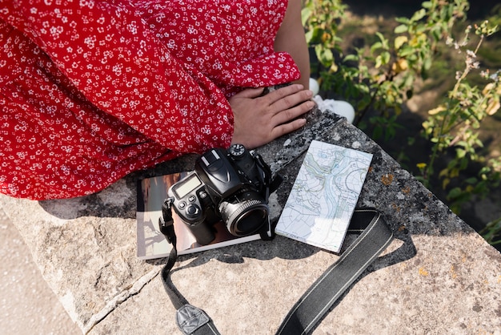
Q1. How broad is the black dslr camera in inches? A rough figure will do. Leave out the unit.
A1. 5

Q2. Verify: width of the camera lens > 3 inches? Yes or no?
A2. No

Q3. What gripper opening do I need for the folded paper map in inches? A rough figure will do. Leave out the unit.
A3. 4

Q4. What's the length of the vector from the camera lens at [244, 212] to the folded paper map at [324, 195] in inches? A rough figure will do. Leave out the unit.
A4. 6

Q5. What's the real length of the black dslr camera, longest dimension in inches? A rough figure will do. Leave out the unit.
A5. 6

